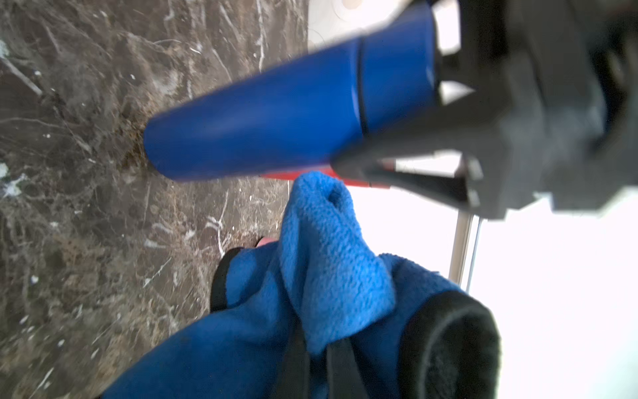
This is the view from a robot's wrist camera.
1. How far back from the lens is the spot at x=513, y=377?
Approximately 55.6 centimetres.
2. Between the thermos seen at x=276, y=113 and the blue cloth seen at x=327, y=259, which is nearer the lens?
The blue cloth.
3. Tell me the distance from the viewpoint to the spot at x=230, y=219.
Approximately 33.0 centimetres.
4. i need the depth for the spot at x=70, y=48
Approximately 15.3 centimetres.
